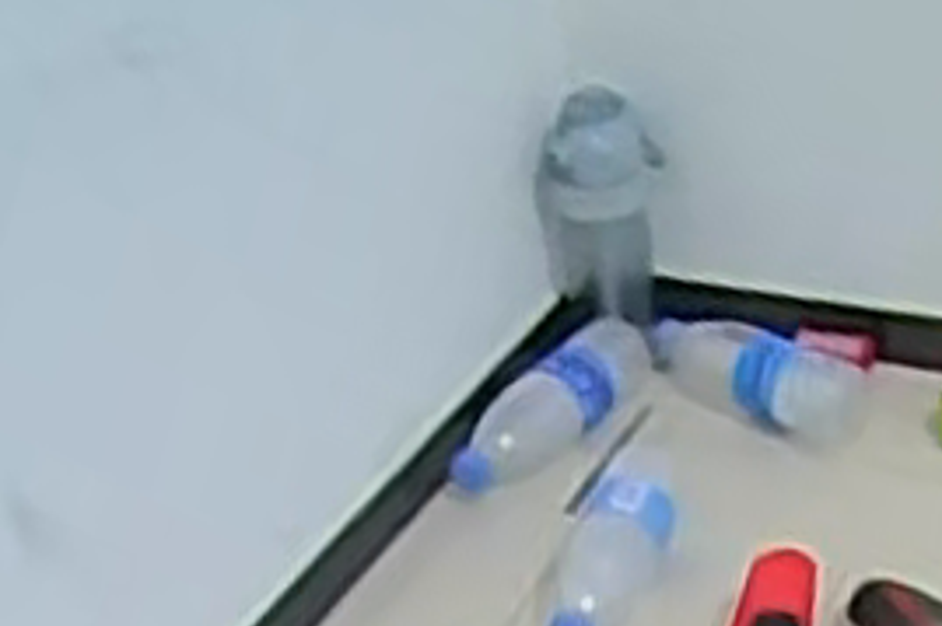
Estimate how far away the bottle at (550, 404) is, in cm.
184.2
